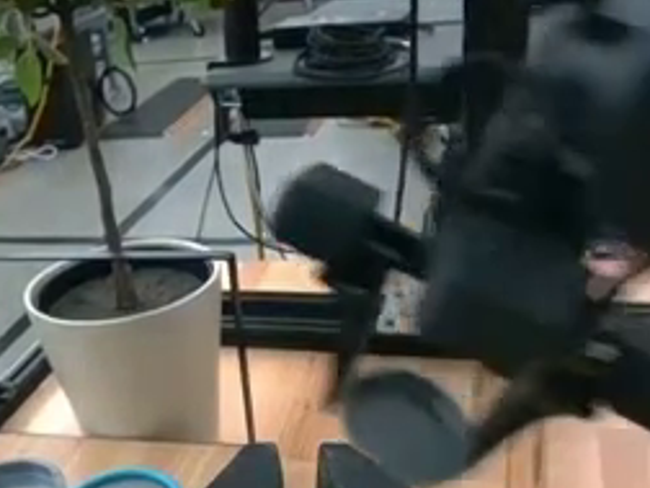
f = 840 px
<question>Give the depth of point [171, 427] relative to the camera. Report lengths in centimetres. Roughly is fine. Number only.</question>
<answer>54</answer>
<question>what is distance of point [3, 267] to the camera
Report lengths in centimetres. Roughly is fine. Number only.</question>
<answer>331</answer>
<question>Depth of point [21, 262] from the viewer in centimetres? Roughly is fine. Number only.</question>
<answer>331</answer>
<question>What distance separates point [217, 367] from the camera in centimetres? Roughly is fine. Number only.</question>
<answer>57</answer>
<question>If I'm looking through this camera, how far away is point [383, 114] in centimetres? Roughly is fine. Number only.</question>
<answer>110</answer>
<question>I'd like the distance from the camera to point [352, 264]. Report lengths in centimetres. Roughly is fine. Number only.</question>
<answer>35</answer>
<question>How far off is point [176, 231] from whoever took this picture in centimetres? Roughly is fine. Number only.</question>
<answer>333</answer>
